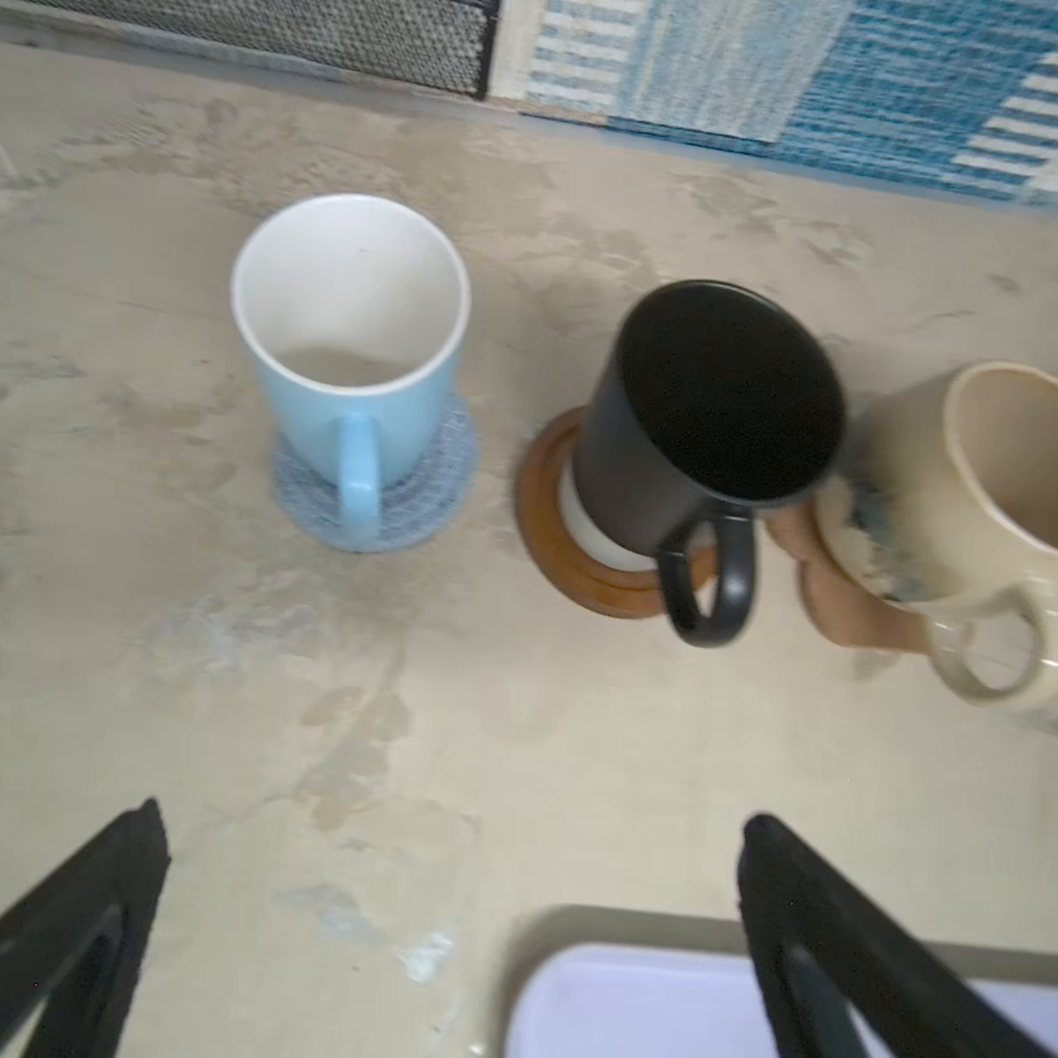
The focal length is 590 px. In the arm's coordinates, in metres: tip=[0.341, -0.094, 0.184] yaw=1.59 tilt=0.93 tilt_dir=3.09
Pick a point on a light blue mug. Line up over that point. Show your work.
Light blue mug: pixel (350, 284)
Spot straight below the gripper: (404, 835)
Gap right in the picture: about -0.031 m
Gap up in the picture: about 0.194 m
Picture right, in the arm's axes = (cos(yaw), sin(yaw)) = (cos(1.59), sin(1.59)) = (-0.019, 1.000)
Picture up, in the arm's axes = (-sin(yaw), cos(yaw)) = (-1.000, -0.019)
Move = gap right * picture right + gap up * picture up = -0.031 * (-0.019, 1.000) + 0.194 * (-1.000, -0.019) = (-0.193, -0.035) m
Goal = tip + move = (0.341, -0.094) + (-0.193, -0.035) = (0.148, -0.129) m
Length of the move = sqrt((-0.193)^2 + (-0.035)^2) = 0.196 m
Lined up already (within 0.02 m)? 0.196 >= 0.02, so no
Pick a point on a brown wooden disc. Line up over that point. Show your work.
Brown wooden disc: pixel (620, 592)
Spot straight below the gripper: (404, 835)
Gap right in the picture: about 0.100 m
Gap up in the picture: about 0.097 m
Picture right, in the arm's axes = (cos(yaw), sin(yaw)) = (cos(1.59), sin(1.59)) = (-0.019, 1.000)
Picture up, in the arm's axes = (-sin(yaw), cos(yaw)) = (-1.000, -0.019)
Move = gap right * picture right + gap up * picture up = 0.100 * (-0.019, 1.000) + 0.097 * (-1.000, -0.019) = (-0.099, 0.098) m
Goal = tip + move = (0.341, -0.094) + (-0.099, 0.098) = (0.242, 0.004) m
Length of the move = sqrt((-0.099)^2 + 0.098^2) = 0.139 m
Lined up already (within 0.02 m)? 0.139 >= 0.02, so no
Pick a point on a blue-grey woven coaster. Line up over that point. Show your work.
Blue-grey woven coaster: pixel (420, 501)
Spot straight below the gripper: (404, 835)
Gap right in the picture: about 0.004 m
Gap up in the picture: about 0.139 m
Picture right, in the arm's axes = (cos(yaw), sin(yaw)) = (cos(1.59), sin(1.59)) = (-0.019, 1.000)
Picture up, in the arm's axes = (-sin(yaw), cos(yaw)) = (-1.000, -0.019)
Move = gap right * picture right + gap up * picture up = 0.004 * (-0.019, 1.000) + 0.139 * (-1.000, -0.019) = (-0.139, 0.001) m
Goal = tip + move = (0.341, -0.094) + (-0.139, 0.001) = (0.202, -0.093) m
Length of the move = sqrt((-0.139)^2 + 0.001^2) = 0.139 m
Lined up already (within 0.02 m)? 0.139 >= 0.02, so no
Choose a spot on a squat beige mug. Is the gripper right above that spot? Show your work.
Squat beige mug: pixel (985, 501)
Spot straight below the gripper: (404, 835)
Gap right in the picture: about 0.214 m
Gap up in the picture: about 0.106 m
Picture right, in the arm's axes = (cos(yaw), sin(yaw)) = (cos(1.59), sin(1.59)) = (-0.019, 1.000)
Picture up, in the arm's axes = (-sin(yaw), cos(yaw)) = (-1.000, -0.019)
Move = gap right * picture right + gap up * picture up = 0.214 * (-0.019, 1.000) + 0.106 * (-1.000, -0.019) = (-0.110, 0.212) m
Goal = tip + move = (0.341, -0.094) + (-0.110, 0.212) = (0.231, 0.118) m
Length of the move = sqrt((-0.110)^2 + 0.212^2) = 0.239 m
Lined up (within 0.02 m)? 0.239 >= 0.02, so no
